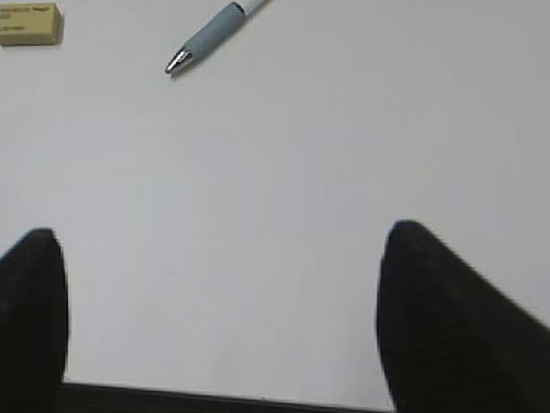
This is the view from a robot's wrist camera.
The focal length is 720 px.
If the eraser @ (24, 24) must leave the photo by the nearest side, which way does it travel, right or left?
Left.

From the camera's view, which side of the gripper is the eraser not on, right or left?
Right.

